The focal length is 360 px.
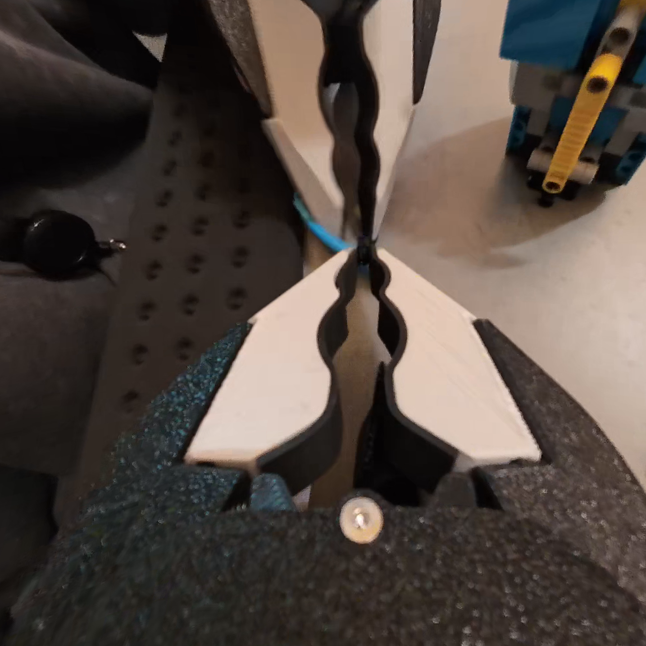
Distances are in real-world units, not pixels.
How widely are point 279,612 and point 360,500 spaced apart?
0.62 inches

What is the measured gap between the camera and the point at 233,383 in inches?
3.24

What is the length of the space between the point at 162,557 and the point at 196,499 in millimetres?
10

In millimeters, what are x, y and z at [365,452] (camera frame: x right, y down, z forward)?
(19, 52, 154)

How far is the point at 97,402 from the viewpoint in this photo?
0.183 metres

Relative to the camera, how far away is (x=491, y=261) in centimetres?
16.0

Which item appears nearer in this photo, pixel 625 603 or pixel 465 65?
pixel 625 603

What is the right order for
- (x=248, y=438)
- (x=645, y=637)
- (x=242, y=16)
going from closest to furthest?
(x=645, y=637) → (x=248, y=438) → (x=242, y=16)

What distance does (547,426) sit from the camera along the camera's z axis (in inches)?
2.60

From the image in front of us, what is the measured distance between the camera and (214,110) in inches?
8.42

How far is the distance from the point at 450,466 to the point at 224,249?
15.2 centimetres

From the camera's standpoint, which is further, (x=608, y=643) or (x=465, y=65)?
(x=465, y=65)

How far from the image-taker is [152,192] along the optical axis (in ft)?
0.688

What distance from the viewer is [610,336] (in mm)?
137

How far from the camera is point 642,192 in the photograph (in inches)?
5.69

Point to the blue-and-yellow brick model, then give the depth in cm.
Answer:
(612, 19), 8.5 cm

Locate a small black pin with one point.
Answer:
(363, 248)

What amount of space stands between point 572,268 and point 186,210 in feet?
0.635

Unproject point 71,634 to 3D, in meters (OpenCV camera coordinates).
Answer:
(-0.028, 0.035, 0.049)
